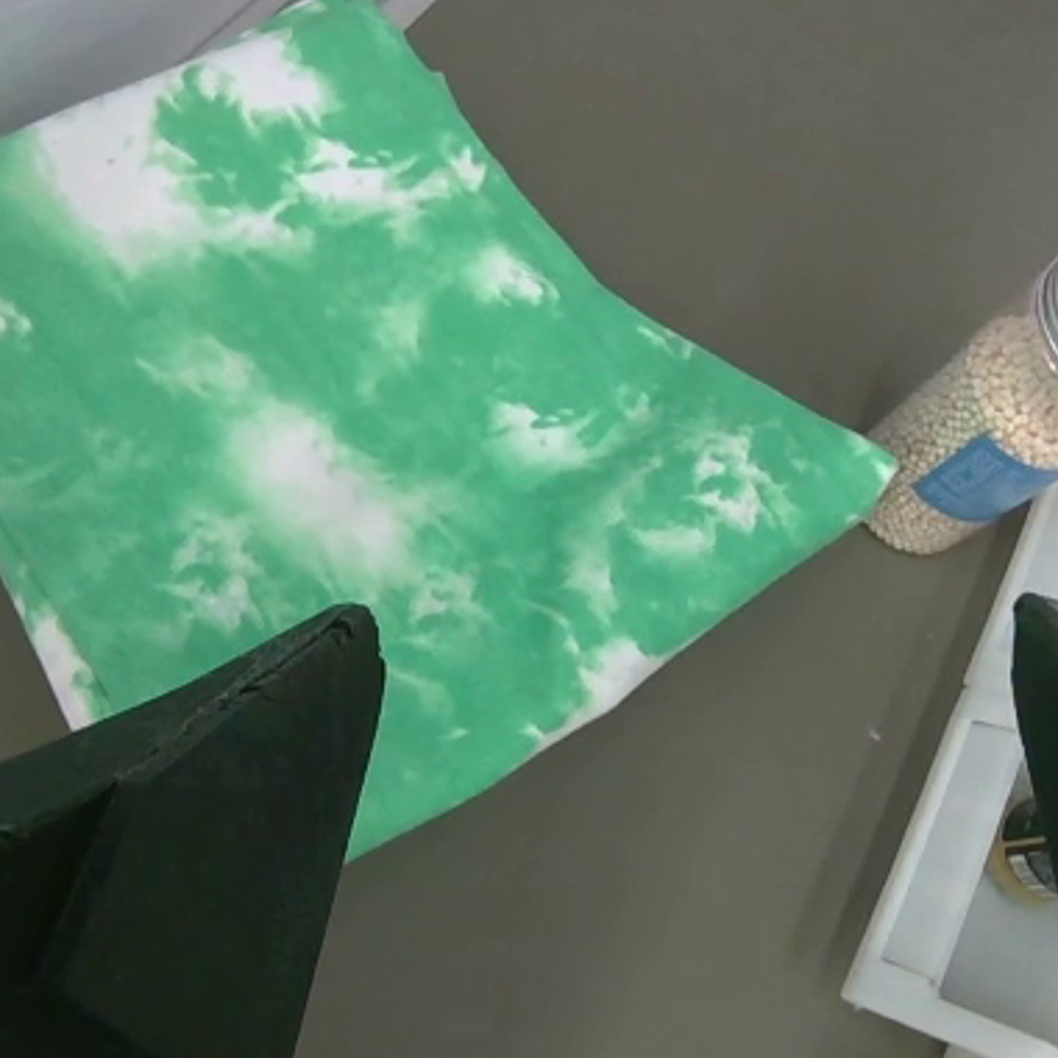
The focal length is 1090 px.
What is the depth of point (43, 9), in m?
0.390
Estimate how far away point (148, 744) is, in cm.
9.4
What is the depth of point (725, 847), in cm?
37.9
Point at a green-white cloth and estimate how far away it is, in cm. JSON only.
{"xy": [240, 343], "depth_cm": 35.8}
